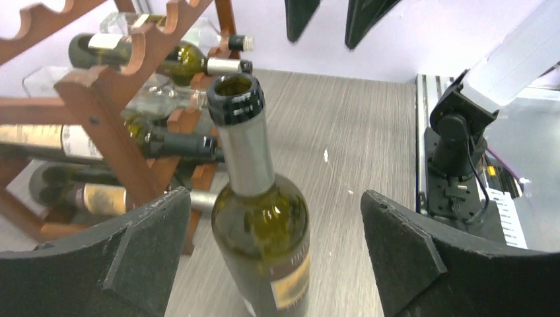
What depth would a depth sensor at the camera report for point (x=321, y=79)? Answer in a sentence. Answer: The depth of point (x=321, y=79) is 0.704 metres.
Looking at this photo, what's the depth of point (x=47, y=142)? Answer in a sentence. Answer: Relative to the camera, point (x=47, y=142) sits at a depth of 0.313 metres.
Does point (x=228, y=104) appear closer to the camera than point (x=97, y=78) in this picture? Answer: yes
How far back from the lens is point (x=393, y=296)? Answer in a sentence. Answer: The camera sees point (x=393, y=296) at a depth of 0.106 metres.
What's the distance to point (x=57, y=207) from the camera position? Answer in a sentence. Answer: The camera depth at point (x=57, y=207) is 0.402 metres.
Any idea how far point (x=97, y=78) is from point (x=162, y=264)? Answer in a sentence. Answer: The segment joining point (x=97, y=78) and point (x=162, y=264) has a length of 0.173 metres.
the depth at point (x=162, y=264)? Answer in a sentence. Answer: From the lens, point (x=162, y=264) is about 0.114 metres away.
